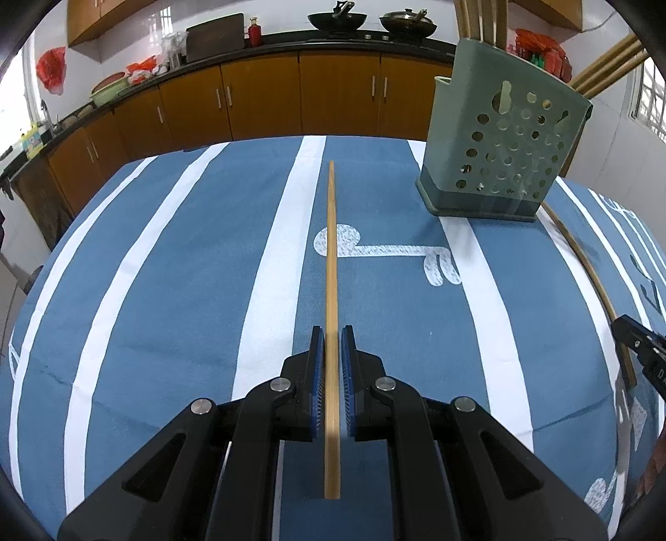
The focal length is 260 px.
Which sits closer to the camera, pixel (488, 348) or the blue striped tablecloth at pixel (166, 291), in this frame?
[A] the blue striped tablecloth at pixel (166, 291) [B] pixel (488, 348)
Answer: [B] pixel (488, 348)
Which sits closer to the camera, the green perforated utensil holder at pixel (499, 141) or pixel (227, 112), in this frame?
[A] the green perforated utensil holder at pixel (499, 141) [B] pixel (227, 112)
Answer: [A] the green perforated utensil holder at pixel (499, 141)
Which sits closer to the camera, pixel (314, 112) or pixel (446, 291), in this frame?
[A] pixel (314, 112) [B] pixel (446, 291)
Answer: [B] pixel (446, 291)
Which sits closer to the camera, pixel (545, 241) or pixel (369, 301), in this frame?
[A] pixel (369, 301) [B] pixel (545, 241)
Answer: [A] pixel (369, 301)
How far is pixel (227, 112) away from the bamboo chopstick at pixel (331, 249)?
[A] 608.6cm [B] 130.6cm [C] 1313.9cm [D] 281.9cm
Answer: [B] 130.6cm
What's the length of the vector from the green perforated utensil holder at pixel (499, 141) to the blue striped tablecloth at pixel (166, 291)?
[A] 55.3cm [B] 25.8cm
Answer: [B] 25.8cm
Find the distance between the bamboo chopstick at pixel (331, 249) and the camera.
[A] 26.7cm [B] 5.9cm [C] 9.8cm [D] 16.2cm
Answer: [D] 16.2cm
Depth estimate for pixel (290, 229), please.
[A] 79.0cm [B] 38.2cm [C] 18.4cm
Answer: [C] 18.4cm
